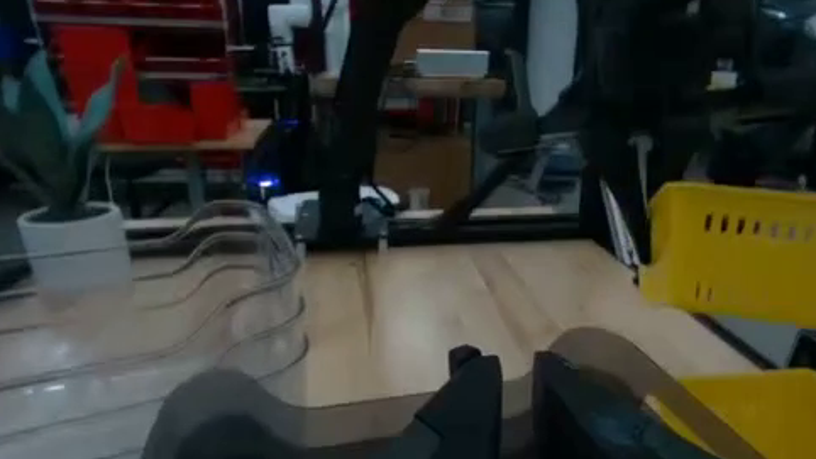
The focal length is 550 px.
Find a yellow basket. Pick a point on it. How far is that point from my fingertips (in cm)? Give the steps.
Where the fingertips would meet: pixel (525, 381), depth: about 11.0 cm
Yellow basket: pixel (766, 254), depth: about 26.3 cm
Forward = object depth - fingertip depth = 26.3 - 11.0 = 15.3 cm
Right of the fingertips: about 13.1 cm
Down from the fingertips: about -3.4 cm
Straight-line distance = sqrt(forward^2 + right^2 + down^2) = sqrt(15.3^2 + 13.1^2 + (-3.4)^2) = 20.4 cm
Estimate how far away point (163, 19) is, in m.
3.250
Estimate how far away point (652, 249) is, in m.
0.307
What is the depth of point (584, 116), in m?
0.307
